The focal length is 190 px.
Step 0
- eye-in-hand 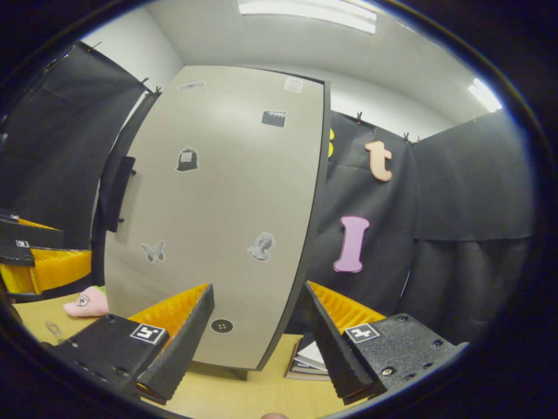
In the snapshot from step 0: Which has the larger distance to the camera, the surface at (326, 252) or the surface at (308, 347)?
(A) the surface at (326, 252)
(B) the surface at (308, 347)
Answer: (A)
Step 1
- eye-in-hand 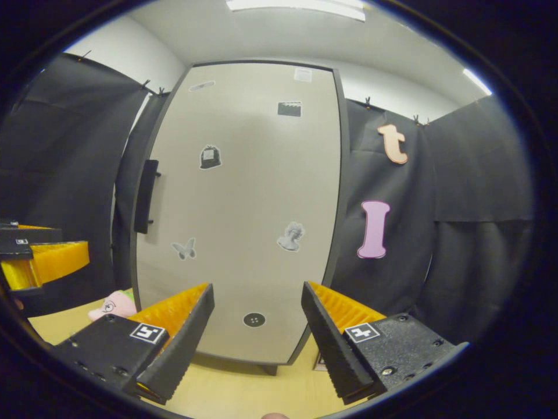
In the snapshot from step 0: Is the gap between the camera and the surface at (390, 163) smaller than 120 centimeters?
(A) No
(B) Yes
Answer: (B)
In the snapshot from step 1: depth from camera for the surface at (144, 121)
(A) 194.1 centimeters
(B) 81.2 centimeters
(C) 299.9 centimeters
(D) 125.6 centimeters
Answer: (B)
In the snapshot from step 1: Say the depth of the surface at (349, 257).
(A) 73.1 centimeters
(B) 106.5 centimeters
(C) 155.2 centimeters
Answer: (A)
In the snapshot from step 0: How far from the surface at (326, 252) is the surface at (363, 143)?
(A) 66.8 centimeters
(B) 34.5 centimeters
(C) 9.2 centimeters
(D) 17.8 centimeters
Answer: (A)
